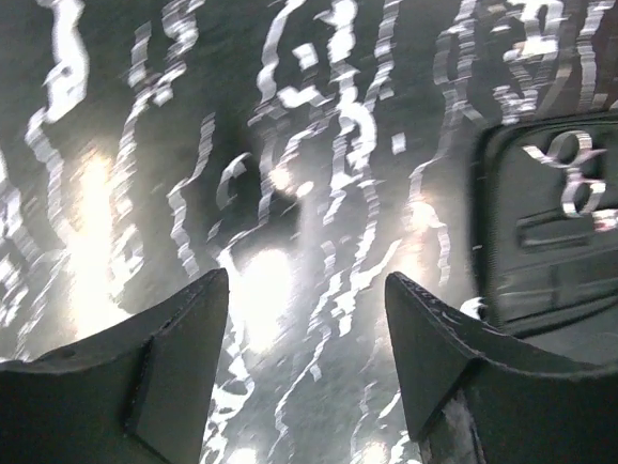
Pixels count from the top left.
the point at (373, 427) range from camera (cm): 27.3
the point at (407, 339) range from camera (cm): 12.0
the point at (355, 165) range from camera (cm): 23.0
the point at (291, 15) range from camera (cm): 20.5
